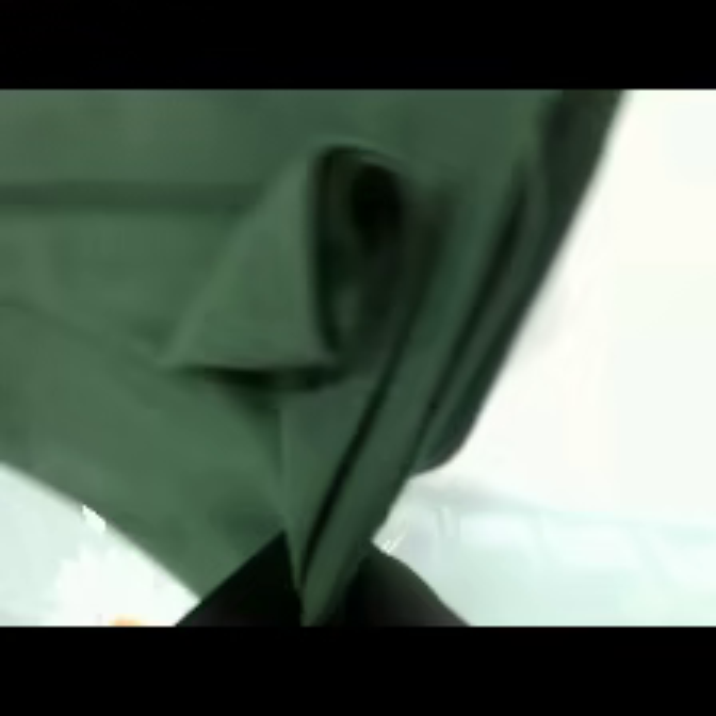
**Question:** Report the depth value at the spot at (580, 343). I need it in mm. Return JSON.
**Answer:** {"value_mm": 239}

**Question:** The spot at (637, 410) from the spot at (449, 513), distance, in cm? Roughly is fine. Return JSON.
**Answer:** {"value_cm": 8}

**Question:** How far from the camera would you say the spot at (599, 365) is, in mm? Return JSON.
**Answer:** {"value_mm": 238}

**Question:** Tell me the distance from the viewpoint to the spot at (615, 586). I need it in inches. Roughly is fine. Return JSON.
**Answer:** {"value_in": 11}

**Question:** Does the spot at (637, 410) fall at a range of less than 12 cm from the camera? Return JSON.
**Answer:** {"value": false}

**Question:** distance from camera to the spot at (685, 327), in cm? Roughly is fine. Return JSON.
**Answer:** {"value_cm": 22}

